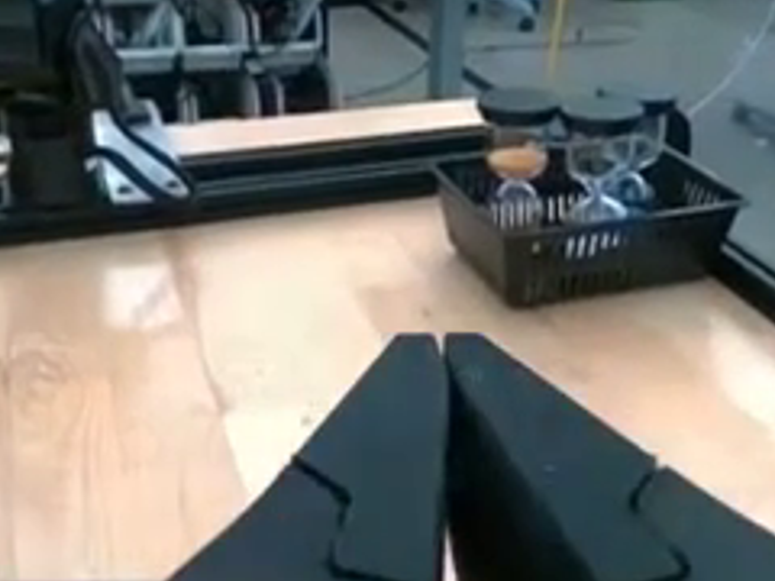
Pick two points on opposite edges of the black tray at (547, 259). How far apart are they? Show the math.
Real size ≈ 15.9 cm
Edge pixels: (449, 234), (730, 224)
Size in pixels = √((730 - 449)² + (234 - 224)²) = 281 px
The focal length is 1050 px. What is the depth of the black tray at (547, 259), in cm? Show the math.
Depth = focal length · real size / size in pixels = 1050 · 15.9 / 281 = 59.4 cm
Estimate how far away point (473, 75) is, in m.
3.555
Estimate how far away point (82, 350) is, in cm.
54.0
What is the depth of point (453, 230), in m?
0.621
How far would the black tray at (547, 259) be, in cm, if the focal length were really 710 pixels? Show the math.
Depth = focal length · real size / size in pixels = 710 · 15.9 / 281 = 40.2 cm
